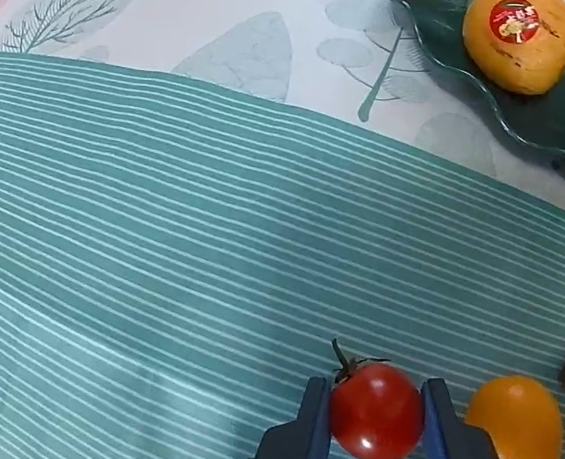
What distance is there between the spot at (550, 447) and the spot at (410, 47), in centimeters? 17.8 cm.
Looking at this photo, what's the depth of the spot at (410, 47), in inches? 7.3 in.
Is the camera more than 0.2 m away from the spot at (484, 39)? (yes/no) No.
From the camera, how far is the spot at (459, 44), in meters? 0.163 m.
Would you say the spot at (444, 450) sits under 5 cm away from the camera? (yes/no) No.
